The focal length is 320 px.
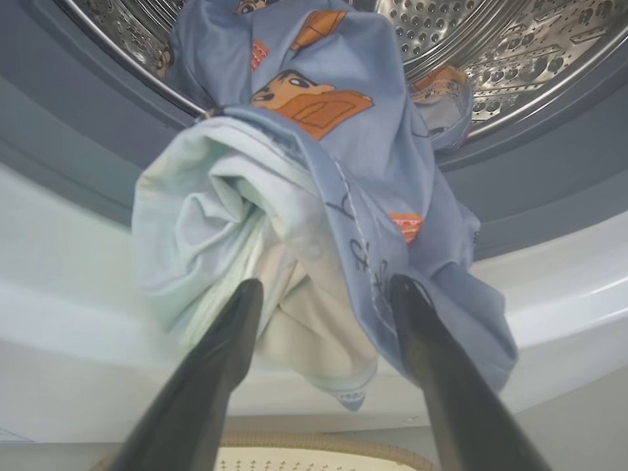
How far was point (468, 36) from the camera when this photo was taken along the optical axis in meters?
0.347

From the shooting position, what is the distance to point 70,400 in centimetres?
20.0

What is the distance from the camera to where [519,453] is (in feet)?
0.160

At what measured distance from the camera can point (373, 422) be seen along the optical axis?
0.297 metres

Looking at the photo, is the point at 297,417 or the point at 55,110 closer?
the point at 55,110

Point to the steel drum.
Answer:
(538, 52)

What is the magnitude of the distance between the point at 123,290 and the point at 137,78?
92 millimetres

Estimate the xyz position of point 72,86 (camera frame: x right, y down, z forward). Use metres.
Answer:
(-0.082, -0.051, 0.109)

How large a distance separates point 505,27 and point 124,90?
382mm

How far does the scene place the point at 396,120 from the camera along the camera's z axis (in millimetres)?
110

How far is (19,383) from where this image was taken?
174 mm

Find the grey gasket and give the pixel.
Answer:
(570, 150)

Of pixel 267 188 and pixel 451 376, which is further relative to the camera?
pixel 267 188

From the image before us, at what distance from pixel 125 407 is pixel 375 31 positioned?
0.264 metres

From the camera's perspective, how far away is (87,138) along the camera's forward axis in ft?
0.347

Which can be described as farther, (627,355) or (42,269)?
(627,355)

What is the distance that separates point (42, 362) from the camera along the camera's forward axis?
0.506 feet

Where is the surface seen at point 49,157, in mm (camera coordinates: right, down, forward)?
(-78, -23, 96)

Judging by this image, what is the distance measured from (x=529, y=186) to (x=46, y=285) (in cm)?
20.8
